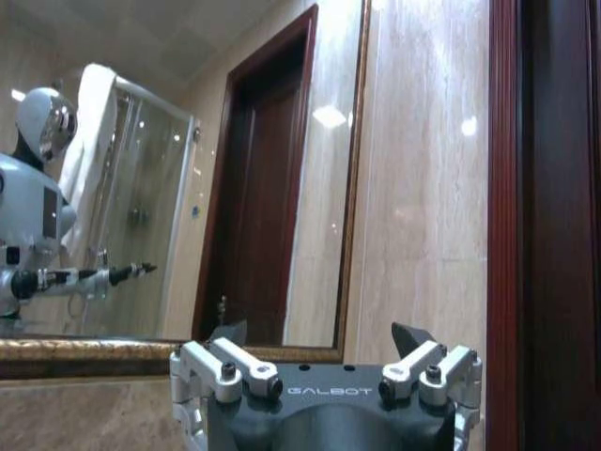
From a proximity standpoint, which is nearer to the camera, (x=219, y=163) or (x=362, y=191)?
(x=362, y=191)

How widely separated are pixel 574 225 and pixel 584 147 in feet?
0.481

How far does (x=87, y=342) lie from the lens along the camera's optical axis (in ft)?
1.443

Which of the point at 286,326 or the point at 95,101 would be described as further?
the point at 95,101

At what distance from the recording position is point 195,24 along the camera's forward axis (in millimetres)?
1809

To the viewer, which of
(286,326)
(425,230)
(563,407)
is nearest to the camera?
(563,407)

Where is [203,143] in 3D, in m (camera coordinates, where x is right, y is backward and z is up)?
(-0.653, -1.942, 0.405)

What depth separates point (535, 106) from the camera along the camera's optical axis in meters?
0.805

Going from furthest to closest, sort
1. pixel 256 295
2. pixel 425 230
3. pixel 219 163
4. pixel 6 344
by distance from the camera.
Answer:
pixel 219 163 > pixel 256 295 > pixel 425 230 > pixel 6 344

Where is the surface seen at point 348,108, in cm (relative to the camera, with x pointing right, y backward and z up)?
(15.4, -109.4, 32.1)

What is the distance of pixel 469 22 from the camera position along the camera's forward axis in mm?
879

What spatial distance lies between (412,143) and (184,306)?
54.59 inches

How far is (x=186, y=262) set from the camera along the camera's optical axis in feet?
5.994

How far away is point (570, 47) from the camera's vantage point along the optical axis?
0.785 meters

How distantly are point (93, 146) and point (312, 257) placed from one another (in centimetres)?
108.4

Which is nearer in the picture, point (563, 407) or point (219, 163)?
point (563, 407)

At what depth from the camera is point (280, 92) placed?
5.161ft

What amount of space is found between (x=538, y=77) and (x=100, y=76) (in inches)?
71.76

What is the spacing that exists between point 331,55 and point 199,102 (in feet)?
4.025

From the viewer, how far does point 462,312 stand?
2.490ft

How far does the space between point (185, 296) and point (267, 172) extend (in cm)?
73.5

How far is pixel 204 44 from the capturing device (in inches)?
75.57

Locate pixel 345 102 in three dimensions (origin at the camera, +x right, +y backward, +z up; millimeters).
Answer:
(143, -1116, 343)
